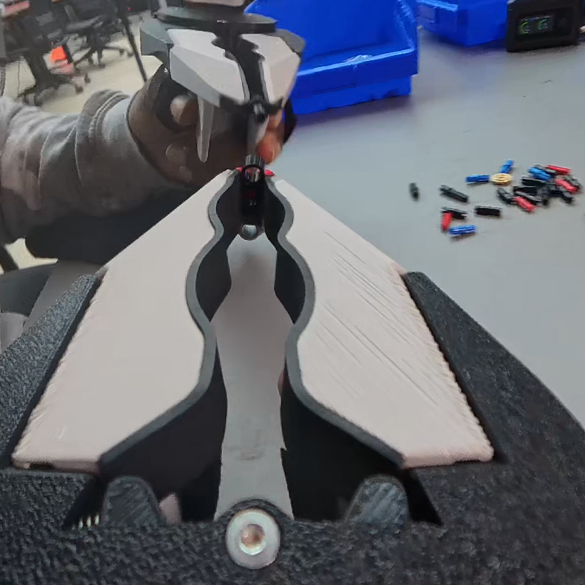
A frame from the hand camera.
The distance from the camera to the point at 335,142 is 46.7 cm.
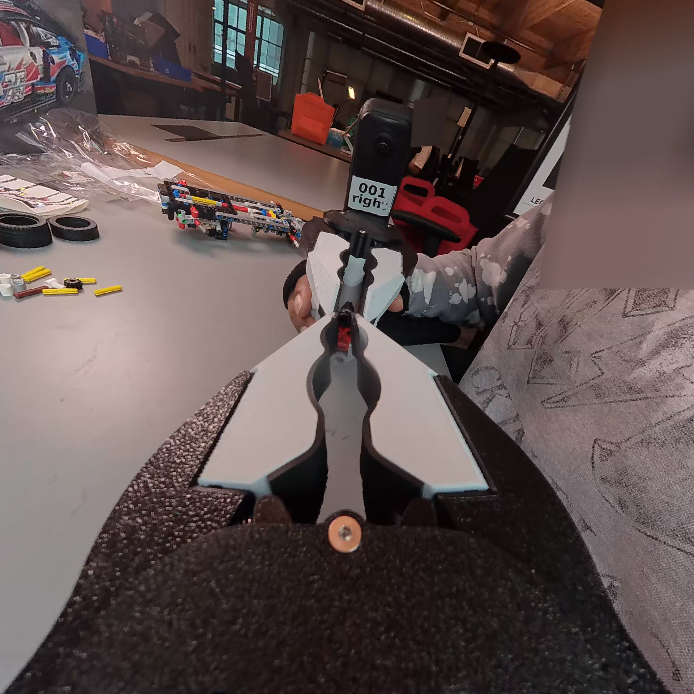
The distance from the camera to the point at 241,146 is 95.5 cm.
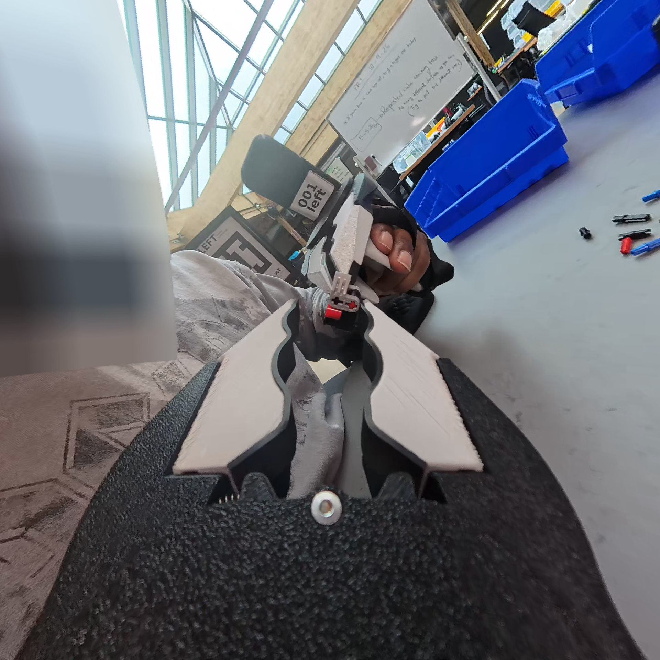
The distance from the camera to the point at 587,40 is 50.6 cm.
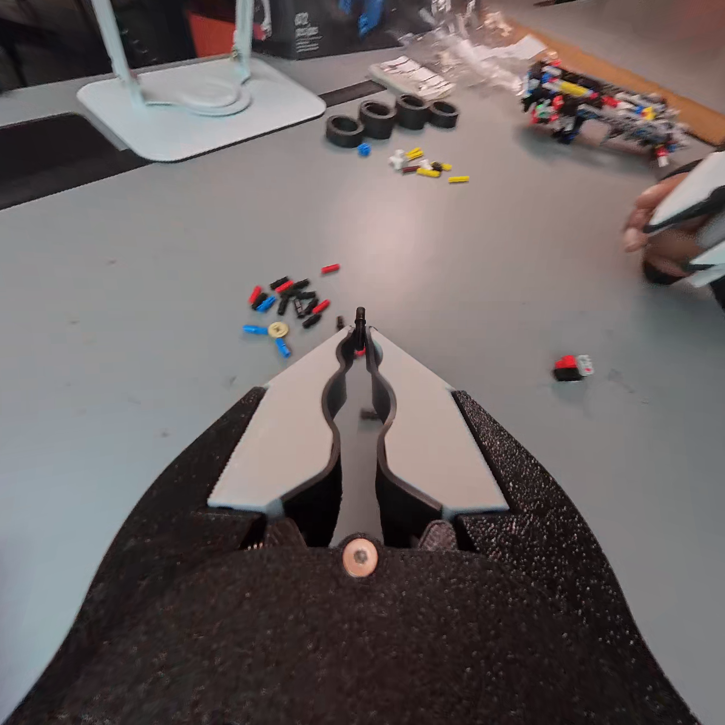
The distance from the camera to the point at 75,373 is 18.4 cm.
